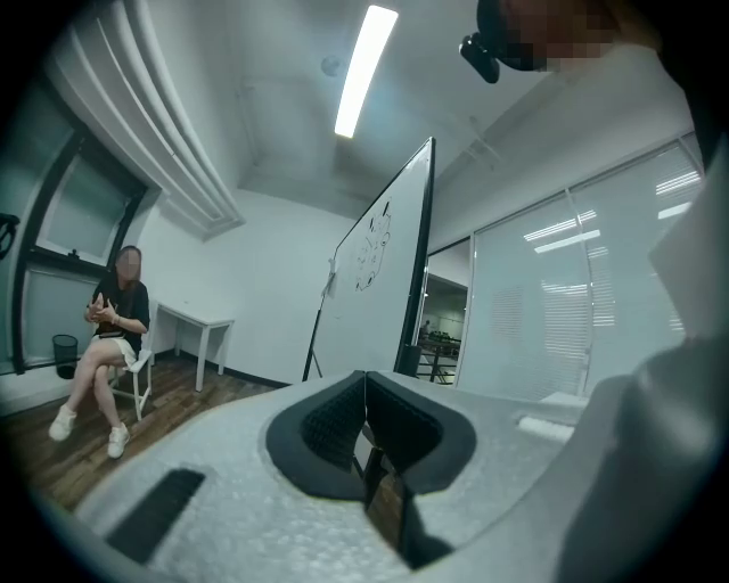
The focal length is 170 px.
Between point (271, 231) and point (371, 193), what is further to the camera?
point (371, 193)

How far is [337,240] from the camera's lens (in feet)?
7.71

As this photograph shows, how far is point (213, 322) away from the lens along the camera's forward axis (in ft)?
4.49

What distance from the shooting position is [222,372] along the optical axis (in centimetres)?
173.3

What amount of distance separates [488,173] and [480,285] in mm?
1533

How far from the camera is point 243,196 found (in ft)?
6.73

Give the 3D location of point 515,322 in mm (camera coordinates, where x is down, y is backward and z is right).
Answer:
(285, -1157, 1269)

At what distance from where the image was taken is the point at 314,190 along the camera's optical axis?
2.43 meters

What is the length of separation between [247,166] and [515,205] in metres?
3.62

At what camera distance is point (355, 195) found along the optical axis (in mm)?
2617

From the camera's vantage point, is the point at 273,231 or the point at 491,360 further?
the point at 273,231

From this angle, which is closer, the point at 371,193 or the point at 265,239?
the point at 265,239

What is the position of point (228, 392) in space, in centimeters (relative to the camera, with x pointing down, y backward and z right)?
(113.7, -143.0, -148.6)

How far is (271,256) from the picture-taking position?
2094 mm

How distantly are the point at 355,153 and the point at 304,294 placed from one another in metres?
2.24

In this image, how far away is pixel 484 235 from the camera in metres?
1.65

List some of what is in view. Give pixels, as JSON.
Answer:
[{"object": "whiteboard", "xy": [382, 274]}]

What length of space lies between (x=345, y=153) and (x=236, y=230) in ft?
6.47
